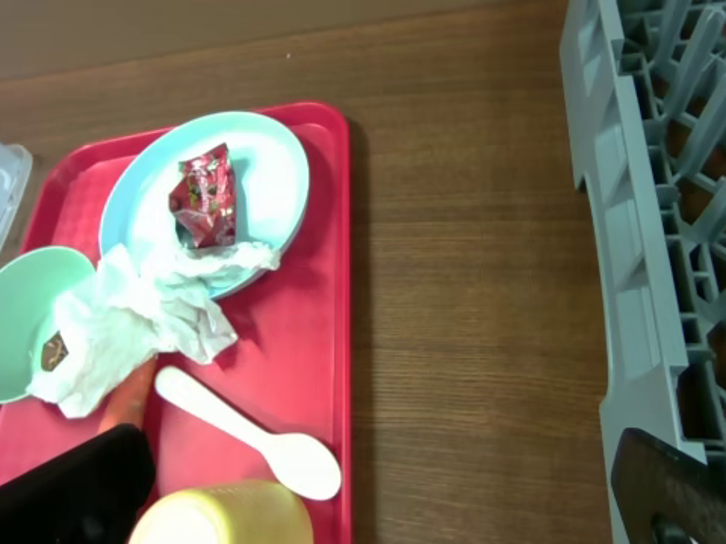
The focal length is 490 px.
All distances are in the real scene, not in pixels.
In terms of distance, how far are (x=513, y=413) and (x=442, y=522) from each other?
7.5 centimetres

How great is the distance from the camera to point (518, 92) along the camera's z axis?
39.8 cm

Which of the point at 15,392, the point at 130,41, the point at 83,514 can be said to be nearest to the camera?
the point at 83,514

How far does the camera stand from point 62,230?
45.4 centimetres

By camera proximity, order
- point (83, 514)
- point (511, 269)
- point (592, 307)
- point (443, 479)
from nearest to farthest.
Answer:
1. point (83, 514)
2. point (443, 479)
3. point (592, 307)
4. point (511, 269)

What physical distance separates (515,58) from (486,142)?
0.305ft

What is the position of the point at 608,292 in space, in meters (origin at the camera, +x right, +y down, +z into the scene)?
(0.137, 0.011, 0.268)

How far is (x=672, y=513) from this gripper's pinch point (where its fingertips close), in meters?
0.050

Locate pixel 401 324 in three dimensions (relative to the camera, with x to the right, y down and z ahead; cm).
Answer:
(2.7, 3.6, 33.6)

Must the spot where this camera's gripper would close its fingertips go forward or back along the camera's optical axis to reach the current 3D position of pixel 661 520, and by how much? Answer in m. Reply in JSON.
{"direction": "back", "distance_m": 0.017}

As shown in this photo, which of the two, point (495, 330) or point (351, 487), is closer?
point (351, 487)

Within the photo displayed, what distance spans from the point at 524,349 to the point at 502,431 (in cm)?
5.3

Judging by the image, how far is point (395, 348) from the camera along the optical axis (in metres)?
0.329

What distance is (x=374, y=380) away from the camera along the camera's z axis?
0.324 metres

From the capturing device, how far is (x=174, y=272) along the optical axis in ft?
1.168

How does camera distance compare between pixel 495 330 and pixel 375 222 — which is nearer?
pixel 495 330

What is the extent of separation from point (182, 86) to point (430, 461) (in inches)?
17.10

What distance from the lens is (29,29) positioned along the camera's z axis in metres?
0.518

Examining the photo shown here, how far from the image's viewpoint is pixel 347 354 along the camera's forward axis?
12.64 inches

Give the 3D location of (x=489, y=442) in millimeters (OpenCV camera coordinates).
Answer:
(76, 102, 291)

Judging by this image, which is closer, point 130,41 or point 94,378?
point 94,378

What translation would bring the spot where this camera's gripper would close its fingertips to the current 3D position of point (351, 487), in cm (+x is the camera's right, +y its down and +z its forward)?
(-0.9, 9.6, 20.3)

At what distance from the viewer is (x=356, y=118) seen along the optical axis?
42.8 centimetres

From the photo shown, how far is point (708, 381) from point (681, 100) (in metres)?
0.191

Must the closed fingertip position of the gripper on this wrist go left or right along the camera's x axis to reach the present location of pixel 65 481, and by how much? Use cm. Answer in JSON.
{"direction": "left", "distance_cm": 4.6}

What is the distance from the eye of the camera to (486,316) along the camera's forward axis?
324 mm

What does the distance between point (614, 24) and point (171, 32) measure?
0.426m
